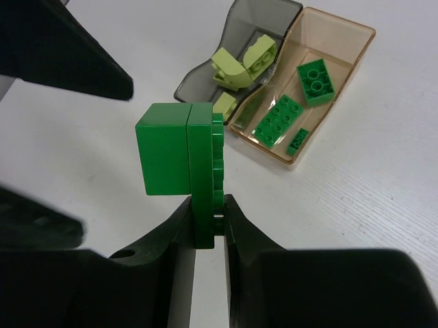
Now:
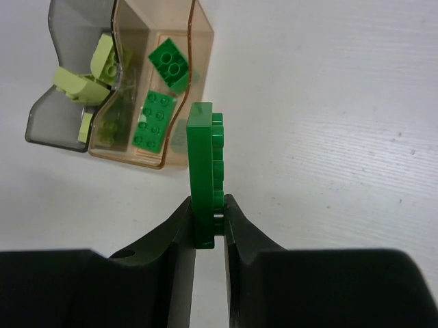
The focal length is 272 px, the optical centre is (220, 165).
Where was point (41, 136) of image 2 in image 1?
[184, 97]
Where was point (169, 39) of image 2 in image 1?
[322, 59]
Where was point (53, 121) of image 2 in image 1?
[195, 89]
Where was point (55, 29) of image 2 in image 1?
[231, 17]
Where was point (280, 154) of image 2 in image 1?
[381, 191]
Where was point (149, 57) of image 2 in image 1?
[298, 67]
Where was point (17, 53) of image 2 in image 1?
[171, 21]
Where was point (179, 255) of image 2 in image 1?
on the gripper
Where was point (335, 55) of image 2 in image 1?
out of view
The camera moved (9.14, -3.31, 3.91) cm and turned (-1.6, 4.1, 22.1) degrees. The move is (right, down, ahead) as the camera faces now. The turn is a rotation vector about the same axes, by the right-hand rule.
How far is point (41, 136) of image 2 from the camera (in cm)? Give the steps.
In image 1: (184, 97)
Lens distortion: small
Corrected for the turn = (184, 97) rotated by (1.6, -4.1, -22.1) degrees = (139, 111)
Shift in x = 139 - 41 = 98 px
Pixels from centre = 139 - 220 = -81 px
Depth = (focal length * move right - pixels from centre * move ahead) / shift = (272 * 9.14 - (-81) * 3.91) / 98 = (2486.08 - (-316.71)) / 98 = 2802.79 / 98 = 28.6 cm
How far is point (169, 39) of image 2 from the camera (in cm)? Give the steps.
In image 1: (322, 59)
Lens distortion: small
Corrected for the turn = (322, 59) rotated by (1.6, -4.1, -22.1) degrees = (254, 25)
Shift in x = 254 - 169 = 85 px
Pixels from centre = 254 - 220 = 34 px
Depth = (focal length * move right - pixels from centre * move ahead) / shift = (272 * 9.14 - 34 * 3.91) / 85 = (2486.08 - 132.94) / 85 = 2353.14 / 85 = 27.7 cm
